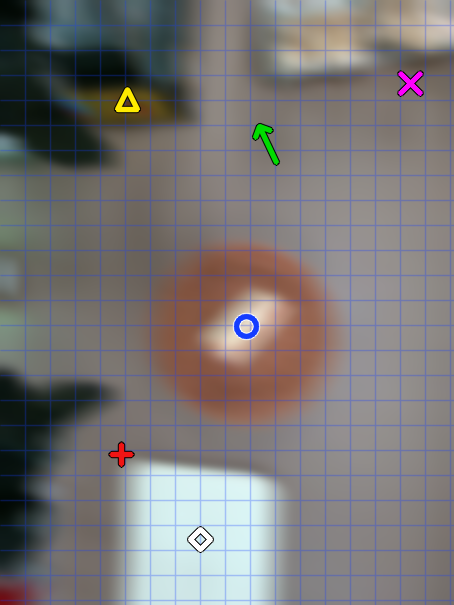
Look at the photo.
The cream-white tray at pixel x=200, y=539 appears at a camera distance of 64 cm.
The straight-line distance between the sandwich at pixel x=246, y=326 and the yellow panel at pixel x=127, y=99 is 43 cm.
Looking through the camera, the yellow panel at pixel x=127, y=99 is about 61 cm away.
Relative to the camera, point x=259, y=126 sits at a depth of 66 cm.
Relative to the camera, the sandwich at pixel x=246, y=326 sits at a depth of 55 cm.
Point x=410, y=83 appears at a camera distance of 61 cm.
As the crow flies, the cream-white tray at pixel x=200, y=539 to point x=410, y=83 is 86 cm.
